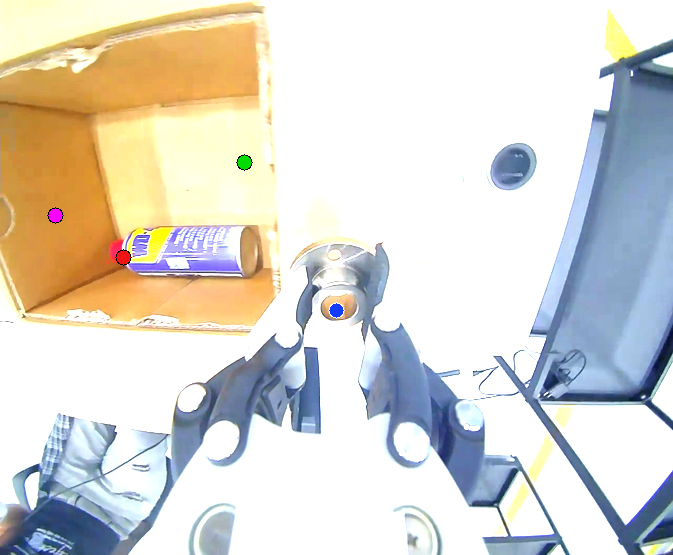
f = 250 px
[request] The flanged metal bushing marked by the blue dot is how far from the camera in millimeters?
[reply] approximately 133 millimetres
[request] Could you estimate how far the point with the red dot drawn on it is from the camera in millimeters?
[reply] approximately 313 millimetres
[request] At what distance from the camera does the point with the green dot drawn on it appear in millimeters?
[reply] approximately 321 millimetres
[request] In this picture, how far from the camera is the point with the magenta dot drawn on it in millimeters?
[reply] approximately 284 millimetres
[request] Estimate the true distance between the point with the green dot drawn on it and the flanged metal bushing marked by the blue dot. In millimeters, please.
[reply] approximately 270 millimetres
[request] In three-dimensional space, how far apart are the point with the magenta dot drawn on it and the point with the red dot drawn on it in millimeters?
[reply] approximately 91 millimetres
